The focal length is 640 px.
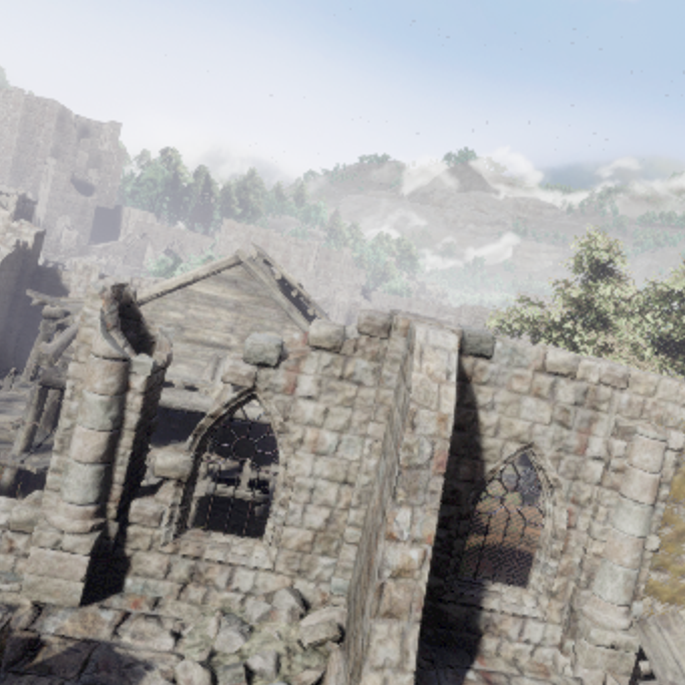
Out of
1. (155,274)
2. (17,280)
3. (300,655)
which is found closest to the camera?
(300,655)

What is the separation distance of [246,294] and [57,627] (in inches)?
439

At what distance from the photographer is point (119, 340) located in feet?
38.1

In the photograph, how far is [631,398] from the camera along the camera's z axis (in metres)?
12.2

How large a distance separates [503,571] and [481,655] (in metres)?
9.05

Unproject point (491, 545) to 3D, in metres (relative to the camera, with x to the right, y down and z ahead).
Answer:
(5.43, 7.23, 23.30)

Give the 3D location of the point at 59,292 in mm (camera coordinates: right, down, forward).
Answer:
(-15260, -2854, 36256)

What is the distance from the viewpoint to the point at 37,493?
1290 centimetres

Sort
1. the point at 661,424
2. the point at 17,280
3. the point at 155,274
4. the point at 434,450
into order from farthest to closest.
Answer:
the point at 155,274 → the point at 17,280 → the point at 661,424 → the point at 434,450

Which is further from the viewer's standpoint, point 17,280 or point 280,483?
point 17,280

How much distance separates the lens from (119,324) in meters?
11.8

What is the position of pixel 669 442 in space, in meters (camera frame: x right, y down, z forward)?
(6.30, 1.91, 12.01)

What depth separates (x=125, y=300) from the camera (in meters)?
12.6

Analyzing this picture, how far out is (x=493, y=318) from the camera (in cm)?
2421

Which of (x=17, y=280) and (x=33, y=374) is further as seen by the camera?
(x=17, y=280)

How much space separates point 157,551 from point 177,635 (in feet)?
5.09

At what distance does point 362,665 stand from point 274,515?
4.14 m

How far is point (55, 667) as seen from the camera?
1024 cm

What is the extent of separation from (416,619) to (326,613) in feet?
9.89

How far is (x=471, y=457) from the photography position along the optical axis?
12.3m

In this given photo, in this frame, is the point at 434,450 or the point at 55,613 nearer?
the point at 434,450

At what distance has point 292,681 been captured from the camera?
10.2 m

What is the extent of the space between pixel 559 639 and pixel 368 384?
6.35 meters
